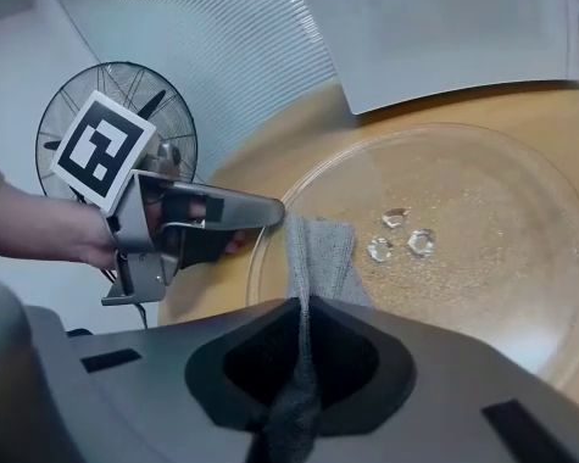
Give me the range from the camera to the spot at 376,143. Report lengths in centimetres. 17.7 cm
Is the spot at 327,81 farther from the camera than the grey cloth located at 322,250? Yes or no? yes
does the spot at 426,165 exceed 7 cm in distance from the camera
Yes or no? yes
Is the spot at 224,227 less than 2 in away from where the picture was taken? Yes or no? no
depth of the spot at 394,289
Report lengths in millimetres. 99 mm
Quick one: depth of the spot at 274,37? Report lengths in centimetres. 49.8 cm
